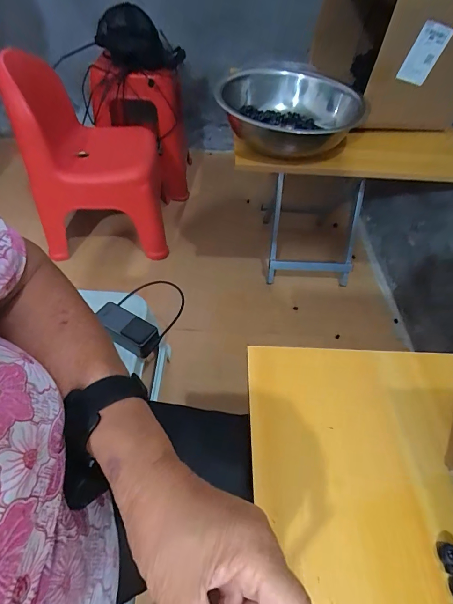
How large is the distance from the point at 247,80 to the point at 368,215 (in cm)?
79.8

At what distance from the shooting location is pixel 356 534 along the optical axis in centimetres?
31.6

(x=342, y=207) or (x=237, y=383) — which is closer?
(x=237, y=383)

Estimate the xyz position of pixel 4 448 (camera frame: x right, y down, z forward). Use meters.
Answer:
(-0.119, 0.078, 0.182)

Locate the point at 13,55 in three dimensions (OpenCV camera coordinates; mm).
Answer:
(-614, -710, 982)

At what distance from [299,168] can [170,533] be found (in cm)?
71.1

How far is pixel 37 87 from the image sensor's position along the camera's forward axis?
3.355 ft

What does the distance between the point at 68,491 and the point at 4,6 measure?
1608 millimetres

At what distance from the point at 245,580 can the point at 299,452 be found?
6.87 inches

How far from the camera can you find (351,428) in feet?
1.238

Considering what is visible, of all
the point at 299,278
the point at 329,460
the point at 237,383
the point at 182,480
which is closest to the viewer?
the point at 182,480

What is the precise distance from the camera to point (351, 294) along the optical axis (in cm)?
120.4

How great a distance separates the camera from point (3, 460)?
0.591ft

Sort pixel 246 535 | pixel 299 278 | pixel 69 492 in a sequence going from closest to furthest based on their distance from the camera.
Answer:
pixel 246 535, pixel 69 492, pixel 299 278

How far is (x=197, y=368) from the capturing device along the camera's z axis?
1.033 metres

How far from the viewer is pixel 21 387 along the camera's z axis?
8.16 inches

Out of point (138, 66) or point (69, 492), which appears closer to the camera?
point (69, 492)

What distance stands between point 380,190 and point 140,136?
894 mm

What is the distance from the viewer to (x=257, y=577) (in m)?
0.193

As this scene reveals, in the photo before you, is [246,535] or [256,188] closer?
[246,535]

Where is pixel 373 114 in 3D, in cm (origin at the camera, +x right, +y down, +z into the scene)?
(37.6, -47.9, 87.1)

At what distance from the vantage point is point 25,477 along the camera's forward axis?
7.40 inches

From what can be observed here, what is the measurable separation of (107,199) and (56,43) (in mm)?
619
